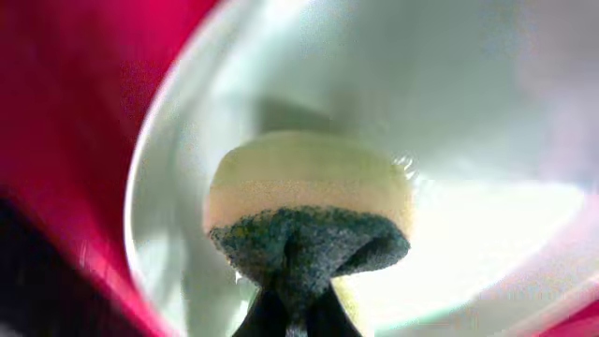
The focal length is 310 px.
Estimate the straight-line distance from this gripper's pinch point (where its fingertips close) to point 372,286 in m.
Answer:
0.045

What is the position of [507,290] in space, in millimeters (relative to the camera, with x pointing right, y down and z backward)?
(97, 57, -141)

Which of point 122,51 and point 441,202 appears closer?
point 122,51

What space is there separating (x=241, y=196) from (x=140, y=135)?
0.032 meters

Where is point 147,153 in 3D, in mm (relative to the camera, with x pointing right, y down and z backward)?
(-43, -4, -83)

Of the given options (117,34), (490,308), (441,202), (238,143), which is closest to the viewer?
(117,34)

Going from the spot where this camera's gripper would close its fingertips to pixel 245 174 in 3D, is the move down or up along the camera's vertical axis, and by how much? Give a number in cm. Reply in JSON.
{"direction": "up", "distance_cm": 3.2}

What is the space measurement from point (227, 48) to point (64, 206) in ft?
0.211

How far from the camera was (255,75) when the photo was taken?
0.275 ft

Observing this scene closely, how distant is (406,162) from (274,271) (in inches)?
2.28

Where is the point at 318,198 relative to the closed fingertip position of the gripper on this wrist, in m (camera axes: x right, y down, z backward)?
(0.006, -0.025, 0.009)

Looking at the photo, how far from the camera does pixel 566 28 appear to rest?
0.283 feet

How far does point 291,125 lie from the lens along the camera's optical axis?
0.092m

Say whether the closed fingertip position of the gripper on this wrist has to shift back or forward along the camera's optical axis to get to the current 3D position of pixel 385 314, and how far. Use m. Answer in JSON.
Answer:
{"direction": "forward", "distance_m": 0.041}

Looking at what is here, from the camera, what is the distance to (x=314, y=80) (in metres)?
0.088

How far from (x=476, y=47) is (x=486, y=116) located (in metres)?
0.024

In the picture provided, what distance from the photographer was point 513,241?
0.130 metres

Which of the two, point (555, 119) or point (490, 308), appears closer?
point (555, 119)

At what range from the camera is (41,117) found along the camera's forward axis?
7.6cm

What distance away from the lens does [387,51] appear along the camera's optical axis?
8.6 cm

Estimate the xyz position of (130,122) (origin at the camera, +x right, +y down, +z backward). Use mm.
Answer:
(-46, -13, -81)

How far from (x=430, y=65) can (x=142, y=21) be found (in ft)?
0.255

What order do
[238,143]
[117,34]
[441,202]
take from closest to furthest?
[117,34]
[238,143]
[441,202]

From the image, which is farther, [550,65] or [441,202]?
[441,202]

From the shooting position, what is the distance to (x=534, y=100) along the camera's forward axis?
3.92 inches

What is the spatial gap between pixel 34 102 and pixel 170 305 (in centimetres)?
7.3

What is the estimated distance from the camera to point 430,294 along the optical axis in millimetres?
139
